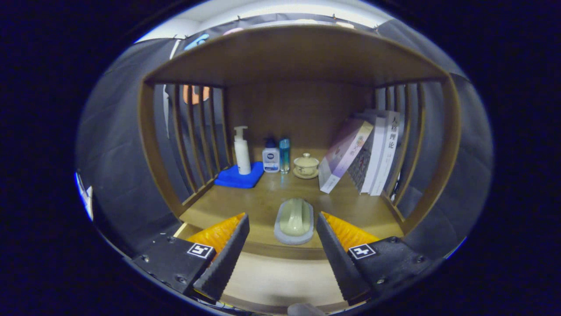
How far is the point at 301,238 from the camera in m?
0.21

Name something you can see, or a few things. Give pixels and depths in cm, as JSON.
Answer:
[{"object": "white pump bottle", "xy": [241, 151], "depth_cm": 44.4}, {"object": "countertop", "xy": [245, 206], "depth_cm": 32.8}, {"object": "grey oval dish", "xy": [294, 221], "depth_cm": 22.5}, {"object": "lidded cup", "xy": [306, 166], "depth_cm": 42.9}, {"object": "blue cloth", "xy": [239, 177], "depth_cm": 42.7}, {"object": "small white bottle", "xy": [271, 156], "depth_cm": 47.9}]

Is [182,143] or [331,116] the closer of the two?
[182,143]

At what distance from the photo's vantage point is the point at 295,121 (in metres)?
0.46

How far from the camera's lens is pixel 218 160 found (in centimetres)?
45.1

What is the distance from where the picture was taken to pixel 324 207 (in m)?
0.32

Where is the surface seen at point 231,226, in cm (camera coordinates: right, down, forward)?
(-4.8, 7.0, 10.9)

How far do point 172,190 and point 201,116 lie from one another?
0.25 m

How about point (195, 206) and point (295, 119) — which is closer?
point (195, 206)

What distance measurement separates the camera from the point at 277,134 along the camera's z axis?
487 mm

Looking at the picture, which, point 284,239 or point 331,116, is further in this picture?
point 331,116

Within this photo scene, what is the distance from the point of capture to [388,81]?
0.23 m

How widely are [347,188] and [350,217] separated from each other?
13.5 cm

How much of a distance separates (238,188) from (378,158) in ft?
1.33

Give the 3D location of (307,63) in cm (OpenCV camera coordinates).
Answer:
(4.9, -23.8, 23.0)

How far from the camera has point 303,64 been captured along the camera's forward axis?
0.790 feet

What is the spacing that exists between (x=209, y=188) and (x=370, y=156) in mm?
472

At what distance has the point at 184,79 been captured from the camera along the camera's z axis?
22.2cm
